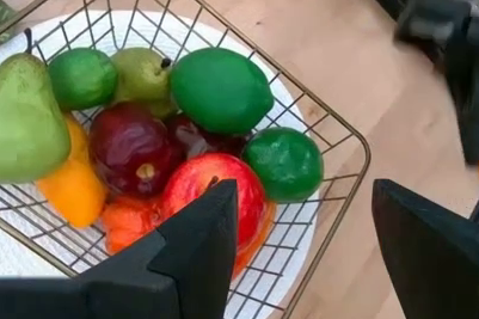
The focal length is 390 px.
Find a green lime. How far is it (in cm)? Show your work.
Location: (282, 154)
Edge pixels: (265, 130), (308, 196)
Size in the image = √((308 - 265)² + (196 - 130)²) = 79 px
Physical size ≈ 6.9 cm
Depth = focal length × physical size / size in the image = 390 × 6.9 / 79 = 34.1 cm
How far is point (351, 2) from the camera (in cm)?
56.3
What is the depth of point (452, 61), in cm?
26.2
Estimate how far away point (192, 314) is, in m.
0.067
